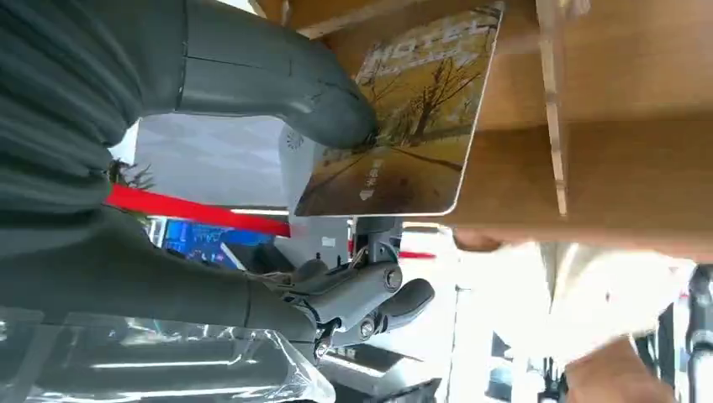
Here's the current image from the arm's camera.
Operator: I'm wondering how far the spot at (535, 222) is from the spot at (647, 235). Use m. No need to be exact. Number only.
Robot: 0.05
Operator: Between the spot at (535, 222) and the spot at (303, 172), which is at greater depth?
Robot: spot at (303, 172)
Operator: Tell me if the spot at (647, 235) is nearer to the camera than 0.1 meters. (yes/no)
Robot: no
